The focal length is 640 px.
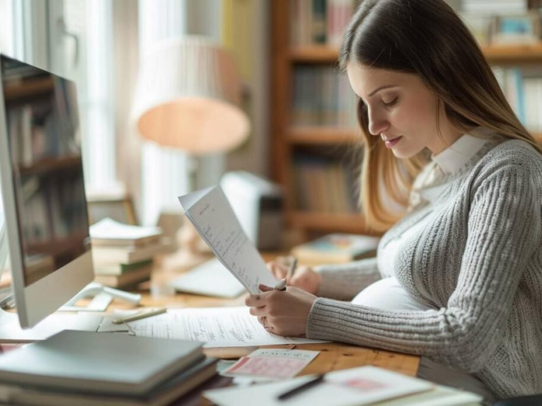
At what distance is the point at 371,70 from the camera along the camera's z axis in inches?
42.2

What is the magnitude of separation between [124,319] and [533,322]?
0.68m

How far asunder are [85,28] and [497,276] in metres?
1.46

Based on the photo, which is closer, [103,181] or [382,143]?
[382,143]

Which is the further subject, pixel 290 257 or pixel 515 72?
pixel 515 72

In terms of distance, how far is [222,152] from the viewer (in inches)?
102

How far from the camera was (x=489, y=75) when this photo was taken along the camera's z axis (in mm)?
1083

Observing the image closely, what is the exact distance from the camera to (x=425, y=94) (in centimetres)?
106

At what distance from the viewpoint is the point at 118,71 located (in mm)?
2052

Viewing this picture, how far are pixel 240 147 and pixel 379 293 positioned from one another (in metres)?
1.65

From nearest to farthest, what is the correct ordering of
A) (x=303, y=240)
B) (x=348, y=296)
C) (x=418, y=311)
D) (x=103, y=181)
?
(x=418, y=311) → (x=348, y=296) → (x=103, y=181) → (x=303, y=240)

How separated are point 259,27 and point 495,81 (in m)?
1.80

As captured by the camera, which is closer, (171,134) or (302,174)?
(171,134)

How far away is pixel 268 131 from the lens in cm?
290

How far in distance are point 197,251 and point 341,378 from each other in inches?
45.6

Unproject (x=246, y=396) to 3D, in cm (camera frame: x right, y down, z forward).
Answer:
(-3, 21, 71)

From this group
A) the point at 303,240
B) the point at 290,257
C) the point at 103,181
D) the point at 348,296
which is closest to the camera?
the point at 348,296

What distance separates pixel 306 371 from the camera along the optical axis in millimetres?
839

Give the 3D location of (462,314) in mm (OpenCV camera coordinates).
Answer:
(262, 153, 875)

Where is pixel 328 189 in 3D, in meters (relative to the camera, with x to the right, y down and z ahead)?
(0.25, -0.06, 2.79)

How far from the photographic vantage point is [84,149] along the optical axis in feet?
6.69

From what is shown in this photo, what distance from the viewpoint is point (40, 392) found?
0.70 meters

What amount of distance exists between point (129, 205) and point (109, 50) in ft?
2.08
